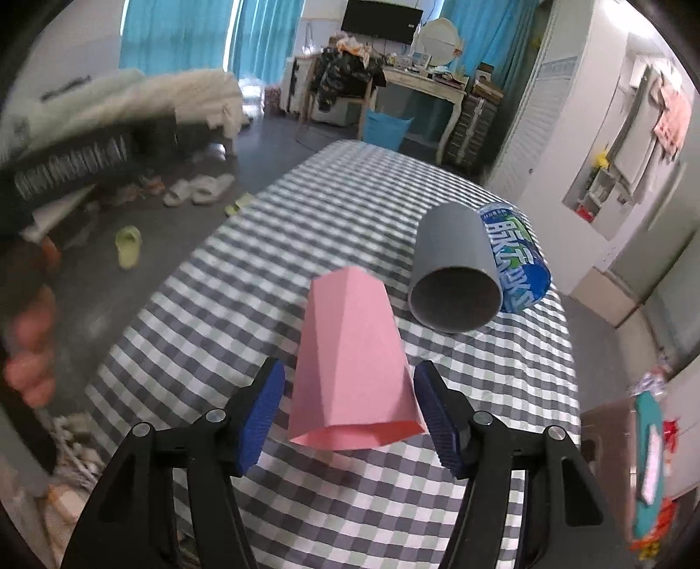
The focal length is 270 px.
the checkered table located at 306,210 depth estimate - 27.9 cm
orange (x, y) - No orange visible
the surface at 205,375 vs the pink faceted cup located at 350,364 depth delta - 4.1 cm
